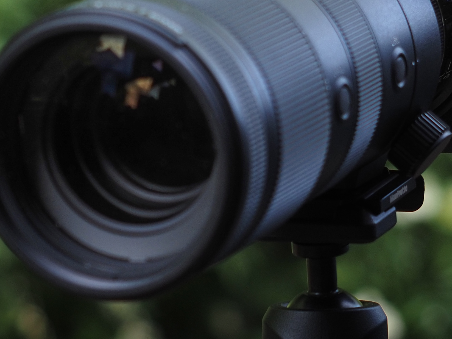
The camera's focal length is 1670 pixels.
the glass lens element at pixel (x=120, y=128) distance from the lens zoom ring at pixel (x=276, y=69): 56 millimetres.
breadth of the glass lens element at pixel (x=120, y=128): 63 millimetres.
